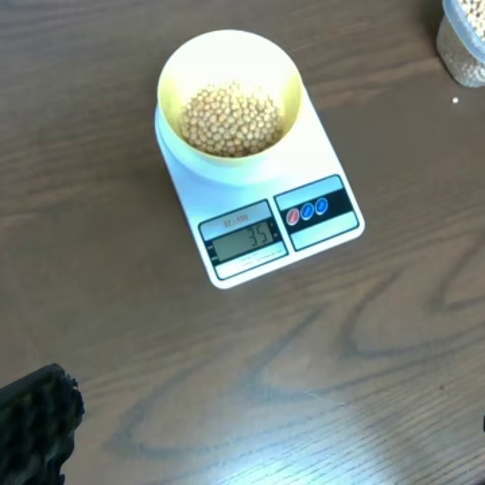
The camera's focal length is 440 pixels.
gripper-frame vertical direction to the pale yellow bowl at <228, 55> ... up
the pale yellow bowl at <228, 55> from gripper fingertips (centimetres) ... 35.0
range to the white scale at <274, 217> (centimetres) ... 40.0
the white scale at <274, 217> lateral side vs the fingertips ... left
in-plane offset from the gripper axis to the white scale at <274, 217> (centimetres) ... left: 1.3 / down: 8.3
